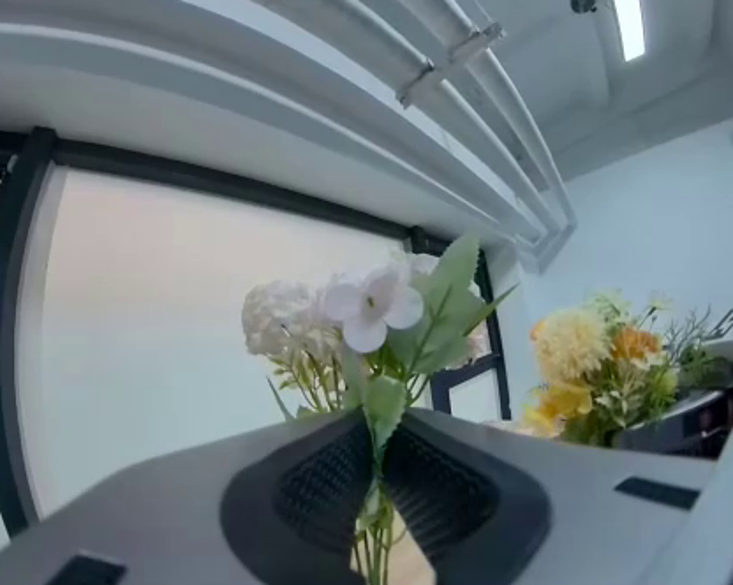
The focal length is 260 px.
Point column 367, row 62 lies at roughly 663 mm from the camera.
Point column 540, row 245 lies at roughly 2567 mm from the camera.
Point column 614, row 340 lies at roughly 152 mm from the camera.
Point column 536, row 150 lies at roughly 1156 mm from the camera.
Point column 383, row 129 lies at roughly 1008 mm from the camera.
Point column 168, row 136 lies at roughly 604 mm from the camera.
Point column 534, row 229 has a depth from the camera of 2300 mm.
